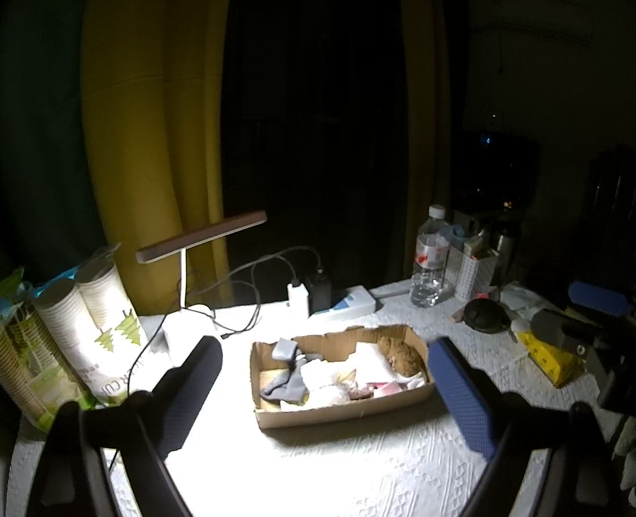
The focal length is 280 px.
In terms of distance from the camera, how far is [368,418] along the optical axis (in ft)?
1.170

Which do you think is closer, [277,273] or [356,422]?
[356,422]

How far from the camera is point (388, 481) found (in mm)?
266

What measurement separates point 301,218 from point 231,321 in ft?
1.186

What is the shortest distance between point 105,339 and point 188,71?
49.1 centimetres

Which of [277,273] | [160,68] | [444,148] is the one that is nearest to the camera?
[160,68]

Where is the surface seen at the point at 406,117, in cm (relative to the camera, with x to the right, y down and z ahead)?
(32.6, -52.5, 91.6)

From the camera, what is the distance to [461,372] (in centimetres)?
8.3

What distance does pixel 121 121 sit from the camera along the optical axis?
36.0 centimetres

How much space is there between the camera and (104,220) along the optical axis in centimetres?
43.4

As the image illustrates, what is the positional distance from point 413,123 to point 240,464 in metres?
1.109

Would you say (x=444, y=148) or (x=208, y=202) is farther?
(x=444, y=148)

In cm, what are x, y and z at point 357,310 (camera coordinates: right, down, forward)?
(7.9, 10.6, 56.0)

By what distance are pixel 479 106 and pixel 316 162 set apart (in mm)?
1690

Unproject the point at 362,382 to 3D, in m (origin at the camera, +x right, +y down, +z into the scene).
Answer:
(0.062, 0.173, 0.365)

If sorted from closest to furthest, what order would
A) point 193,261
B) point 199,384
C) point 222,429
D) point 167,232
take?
point 199,384 → point 222,429 → point 167,232 → point 193,261

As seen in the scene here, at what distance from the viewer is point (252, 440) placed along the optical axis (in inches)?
12.67

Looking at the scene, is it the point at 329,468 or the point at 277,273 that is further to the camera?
the point at 277,273

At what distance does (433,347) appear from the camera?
0.347 ft

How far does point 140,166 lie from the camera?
0.421m

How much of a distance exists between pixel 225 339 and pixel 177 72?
21.05 inches

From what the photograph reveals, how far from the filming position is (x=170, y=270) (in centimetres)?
54.7

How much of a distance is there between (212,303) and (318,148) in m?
0.504
